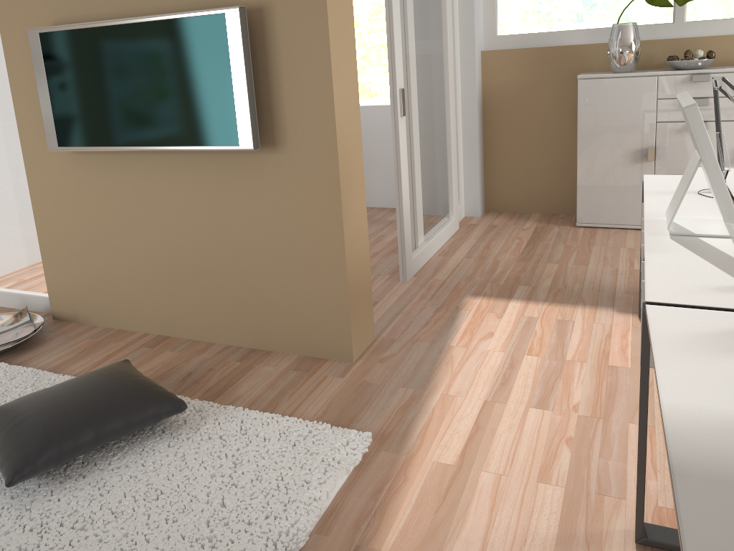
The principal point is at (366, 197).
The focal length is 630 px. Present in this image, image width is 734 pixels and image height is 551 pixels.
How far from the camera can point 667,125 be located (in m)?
4.23

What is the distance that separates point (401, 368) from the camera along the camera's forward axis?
107 inches

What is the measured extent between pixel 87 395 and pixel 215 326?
0.88 meters

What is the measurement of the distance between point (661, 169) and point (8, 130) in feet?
13.3

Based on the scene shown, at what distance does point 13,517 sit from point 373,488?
3.56 feet

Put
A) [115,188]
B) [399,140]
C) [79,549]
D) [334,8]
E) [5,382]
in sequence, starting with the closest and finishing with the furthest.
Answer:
1. [79,549]
2. [334,8]
3. [5,382]
4. [115,188]
5. [399,140]

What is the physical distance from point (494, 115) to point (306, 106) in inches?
109

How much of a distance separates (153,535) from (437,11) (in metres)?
3.44

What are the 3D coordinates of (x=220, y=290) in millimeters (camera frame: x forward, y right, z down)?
(2994, -696, 440)

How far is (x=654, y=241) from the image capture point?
197 cm

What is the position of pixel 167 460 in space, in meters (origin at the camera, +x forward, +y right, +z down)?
(2.12, -0.67, 0.88)

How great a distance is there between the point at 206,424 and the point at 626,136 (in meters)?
3.37

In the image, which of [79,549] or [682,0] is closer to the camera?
[79,549]

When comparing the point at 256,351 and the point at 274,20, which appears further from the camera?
the point at 256,351

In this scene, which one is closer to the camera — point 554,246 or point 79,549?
point 79,549

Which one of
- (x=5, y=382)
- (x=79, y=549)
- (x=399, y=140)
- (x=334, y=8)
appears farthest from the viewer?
(x=399, y=140)

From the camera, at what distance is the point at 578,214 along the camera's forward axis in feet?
15.1

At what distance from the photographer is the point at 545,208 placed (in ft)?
16.6

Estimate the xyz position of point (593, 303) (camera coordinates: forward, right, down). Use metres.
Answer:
(3.26, 1.17, 0.55)

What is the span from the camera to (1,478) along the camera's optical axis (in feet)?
6.84

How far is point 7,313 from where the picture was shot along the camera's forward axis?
11.4 ft

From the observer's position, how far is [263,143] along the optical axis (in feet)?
8.92

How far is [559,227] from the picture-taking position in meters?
4.66
